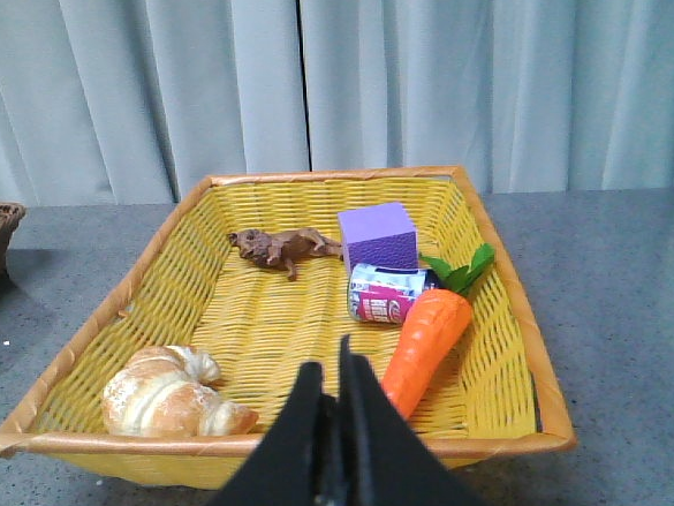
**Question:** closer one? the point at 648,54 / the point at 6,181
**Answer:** The point at 648,54.

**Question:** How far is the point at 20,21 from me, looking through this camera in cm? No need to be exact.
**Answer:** 69cm.

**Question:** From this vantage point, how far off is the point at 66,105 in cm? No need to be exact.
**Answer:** 73cm.

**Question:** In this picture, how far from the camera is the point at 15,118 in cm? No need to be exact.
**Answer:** 74cm.

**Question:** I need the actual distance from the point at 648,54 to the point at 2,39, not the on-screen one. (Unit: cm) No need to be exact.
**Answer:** 77cm.

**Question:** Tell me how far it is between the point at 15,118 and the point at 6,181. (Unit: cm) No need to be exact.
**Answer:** 11cm.

